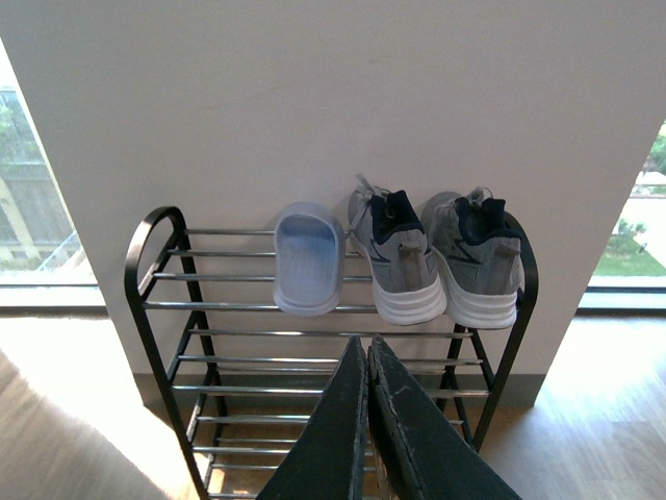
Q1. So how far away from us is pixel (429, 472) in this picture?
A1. 6.0 centimeters

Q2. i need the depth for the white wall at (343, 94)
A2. 53.8 centimeters

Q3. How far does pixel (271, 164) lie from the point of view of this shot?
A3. 59.6 centimeters

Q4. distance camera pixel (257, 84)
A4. 53.2 centimeters

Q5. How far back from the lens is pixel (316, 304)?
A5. 48.0 centimeters

